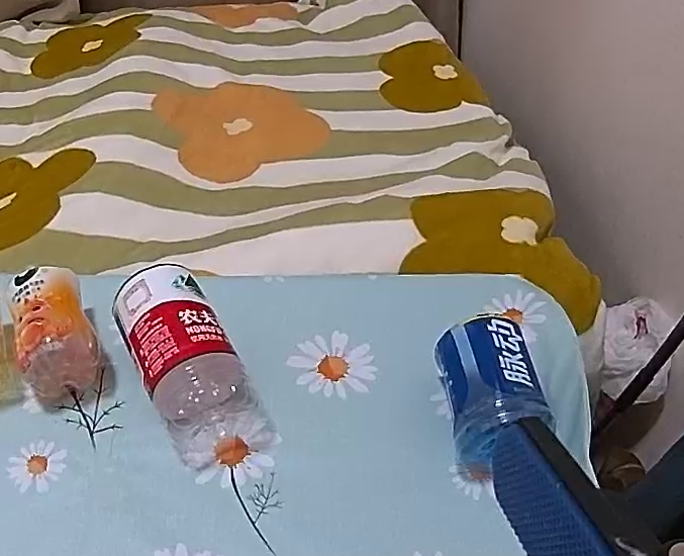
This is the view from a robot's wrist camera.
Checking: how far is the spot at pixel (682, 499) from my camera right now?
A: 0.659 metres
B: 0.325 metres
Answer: B
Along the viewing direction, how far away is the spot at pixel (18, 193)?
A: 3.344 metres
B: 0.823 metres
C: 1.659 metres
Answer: B
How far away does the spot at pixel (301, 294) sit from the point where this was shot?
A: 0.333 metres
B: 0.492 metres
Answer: B
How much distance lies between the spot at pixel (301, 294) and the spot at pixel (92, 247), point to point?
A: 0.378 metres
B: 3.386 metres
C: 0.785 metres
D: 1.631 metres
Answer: A
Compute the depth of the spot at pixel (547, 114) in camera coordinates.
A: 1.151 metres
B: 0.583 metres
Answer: A
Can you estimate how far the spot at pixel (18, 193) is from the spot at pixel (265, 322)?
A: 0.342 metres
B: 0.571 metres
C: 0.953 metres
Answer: B
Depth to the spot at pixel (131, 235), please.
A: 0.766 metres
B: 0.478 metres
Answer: A
